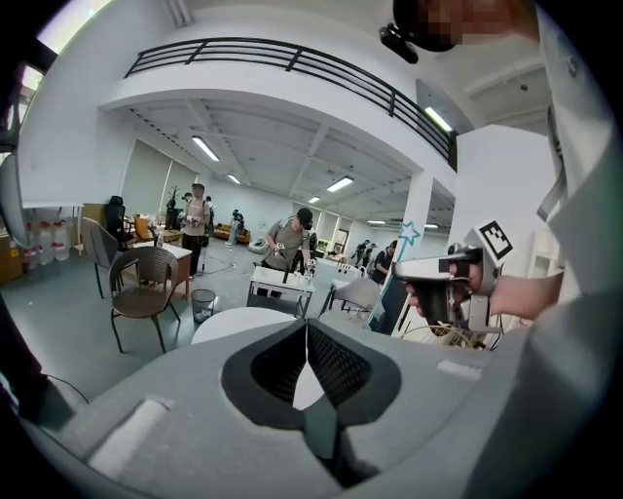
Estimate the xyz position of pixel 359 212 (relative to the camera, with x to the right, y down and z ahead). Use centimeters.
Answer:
(170.9, -112.2, 469.8)

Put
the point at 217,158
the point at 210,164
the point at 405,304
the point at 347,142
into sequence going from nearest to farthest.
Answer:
the point at 405,304, the point at 347,142, the point at 217,158, the point at 210,164

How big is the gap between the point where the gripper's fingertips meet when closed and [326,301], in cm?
123.3

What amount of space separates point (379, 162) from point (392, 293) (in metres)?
2.261

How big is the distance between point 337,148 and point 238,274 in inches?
130.34

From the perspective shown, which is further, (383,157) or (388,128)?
(383,157)

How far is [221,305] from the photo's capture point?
6.466 feet

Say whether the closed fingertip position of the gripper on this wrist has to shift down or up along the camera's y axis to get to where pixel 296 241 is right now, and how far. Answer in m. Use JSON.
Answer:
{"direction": "up", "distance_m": 0.121}

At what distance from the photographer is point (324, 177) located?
3828 millimetres

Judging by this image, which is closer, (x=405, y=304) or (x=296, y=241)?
(x=405, y=304)

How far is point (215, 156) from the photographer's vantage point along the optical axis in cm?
284.7

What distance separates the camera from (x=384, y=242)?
498.8cm

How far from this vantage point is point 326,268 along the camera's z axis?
13.773ft

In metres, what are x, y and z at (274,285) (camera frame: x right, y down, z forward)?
(-0.346, 0.398, 1.468)

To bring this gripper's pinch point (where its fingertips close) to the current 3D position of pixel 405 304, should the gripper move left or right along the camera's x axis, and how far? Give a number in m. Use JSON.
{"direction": "right", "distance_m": 0.862}

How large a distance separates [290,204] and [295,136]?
2.784 metres

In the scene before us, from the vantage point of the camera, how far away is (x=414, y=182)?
1827 mm

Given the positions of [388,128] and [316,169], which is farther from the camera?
[316,169]

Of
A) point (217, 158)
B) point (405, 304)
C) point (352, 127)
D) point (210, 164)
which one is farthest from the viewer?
point (210, 164)

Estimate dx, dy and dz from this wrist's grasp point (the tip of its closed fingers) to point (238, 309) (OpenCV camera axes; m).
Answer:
(-0.337, 0.245, 0.518)

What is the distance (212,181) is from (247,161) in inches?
71.78

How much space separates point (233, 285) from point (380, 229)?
4.813 m

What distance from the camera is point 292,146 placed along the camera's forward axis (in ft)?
8.333

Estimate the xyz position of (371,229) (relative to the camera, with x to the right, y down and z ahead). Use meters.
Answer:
(2.185, -0.591, 4.862)

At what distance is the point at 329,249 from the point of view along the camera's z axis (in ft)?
15.589

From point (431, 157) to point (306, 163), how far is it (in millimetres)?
2300

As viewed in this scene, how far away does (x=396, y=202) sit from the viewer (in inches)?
148.55
